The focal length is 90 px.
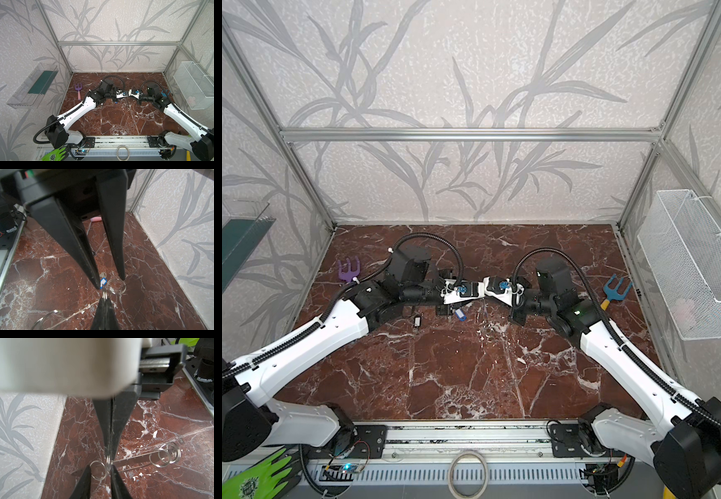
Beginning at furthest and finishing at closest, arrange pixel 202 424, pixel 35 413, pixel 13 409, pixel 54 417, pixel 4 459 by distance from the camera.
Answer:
1. pixel 54 417
2. pixel 35 413
3. pixel 13 409
4. pixel 4 459
5. pixel 202 424

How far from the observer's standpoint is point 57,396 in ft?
2.269

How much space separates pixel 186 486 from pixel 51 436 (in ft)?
2.194

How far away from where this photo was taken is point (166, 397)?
1.200 ft

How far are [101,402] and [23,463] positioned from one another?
580 millimetres

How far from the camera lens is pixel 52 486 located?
0.423 meters

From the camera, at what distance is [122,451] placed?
13.78 inches

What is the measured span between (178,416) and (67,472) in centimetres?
50.5

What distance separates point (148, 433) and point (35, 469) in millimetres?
588

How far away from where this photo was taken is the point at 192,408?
314mm

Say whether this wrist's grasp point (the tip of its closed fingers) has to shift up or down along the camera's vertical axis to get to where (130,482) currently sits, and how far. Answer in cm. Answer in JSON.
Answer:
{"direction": "down", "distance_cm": 14.3}

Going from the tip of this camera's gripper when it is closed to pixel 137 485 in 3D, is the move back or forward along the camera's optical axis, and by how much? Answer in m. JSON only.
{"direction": "forward", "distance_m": 0.192}

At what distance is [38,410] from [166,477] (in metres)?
0.693

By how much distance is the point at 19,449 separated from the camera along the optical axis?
1.383 feet

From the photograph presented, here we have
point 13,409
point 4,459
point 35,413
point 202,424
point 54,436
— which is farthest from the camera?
point 54,436

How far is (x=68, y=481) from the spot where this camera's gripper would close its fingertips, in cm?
40.5

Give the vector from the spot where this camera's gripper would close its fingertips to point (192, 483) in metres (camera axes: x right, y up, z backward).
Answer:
(0.221, -0.101, -0.150)

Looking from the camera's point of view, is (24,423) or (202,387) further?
(24,423)

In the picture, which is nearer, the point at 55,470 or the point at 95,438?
the point at 95,438

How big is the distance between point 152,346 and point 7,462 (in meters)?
0.617

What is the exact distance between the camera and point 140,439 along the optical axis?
0.341 metres

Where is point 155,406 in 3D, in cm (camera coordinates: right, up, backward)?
(19.0, 4.4, -36.9)

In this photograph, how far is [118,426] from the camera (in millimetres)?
88

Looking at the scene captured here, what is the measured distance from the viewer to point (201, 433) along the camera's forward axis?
0.277 metres

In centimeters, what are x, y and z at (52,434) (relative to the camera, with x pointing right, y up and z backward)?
(-36.9, -10.4, -58.9)

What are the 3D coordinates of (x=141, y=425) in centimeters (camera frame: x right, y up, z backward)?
(13.2, -2.5, -36.2)
